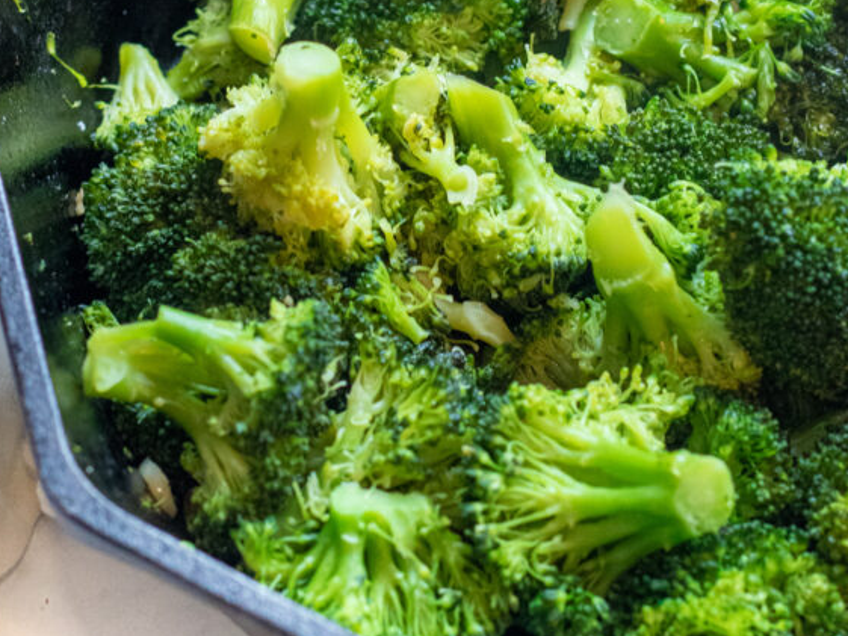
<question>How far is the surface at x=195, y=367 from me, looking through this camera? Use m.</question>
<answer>0.386</answer>
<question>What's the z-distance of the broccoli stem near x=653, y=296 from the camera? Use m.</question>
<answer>0.397</answer>
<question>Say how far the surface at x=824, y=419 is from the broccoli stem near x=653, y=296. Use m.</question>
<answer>0.042</answer>
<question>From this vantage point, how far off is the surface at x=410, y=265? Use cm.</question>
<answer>40.9</answer>
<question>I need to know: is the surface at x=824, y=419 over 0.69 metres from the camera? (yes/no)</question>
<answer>No.</answer>
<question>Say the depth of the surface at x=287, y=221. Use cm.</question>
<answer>40.5</answer>
